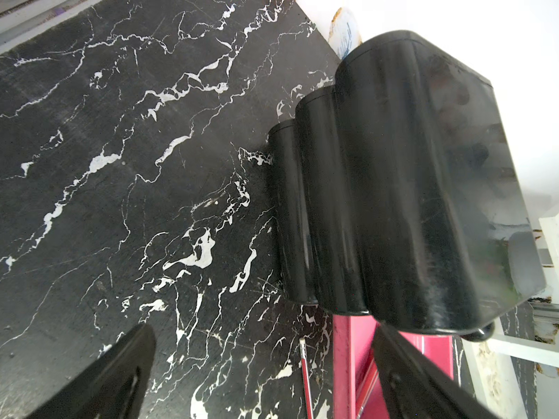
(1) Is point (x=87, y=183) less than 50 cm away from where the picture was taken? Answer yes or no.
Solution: yes
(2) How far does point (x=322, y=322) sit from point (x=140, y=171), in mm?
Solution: ~274 mm
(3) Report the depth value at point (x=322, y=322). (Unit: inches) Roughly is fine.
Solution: It's 12 in away.
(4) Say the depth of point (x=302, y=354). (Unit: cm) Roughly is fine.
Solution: Its depth is about 29 cm.
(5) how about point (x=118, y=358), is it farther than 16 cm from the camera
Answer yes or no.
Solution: no
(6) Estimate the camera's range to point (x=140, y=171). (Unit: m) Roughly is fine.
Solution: Looks like 0.22 m.
